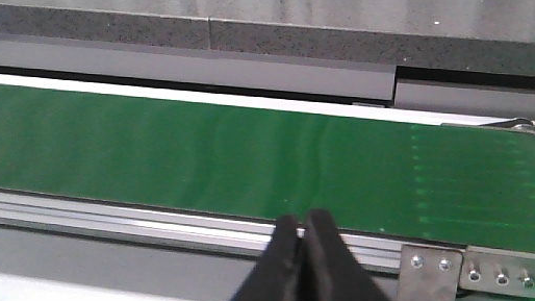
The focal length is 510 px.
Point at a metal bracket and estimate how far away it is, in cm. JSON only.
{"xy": [430, 269], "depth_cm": 29.5}
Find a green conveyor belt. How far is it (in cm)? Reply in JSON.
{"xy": [460, 185], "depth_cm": 34.3}
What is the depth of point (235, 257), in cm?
37.2
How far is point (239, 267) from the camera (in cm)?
36.9
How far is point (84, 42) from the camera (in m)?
0.64
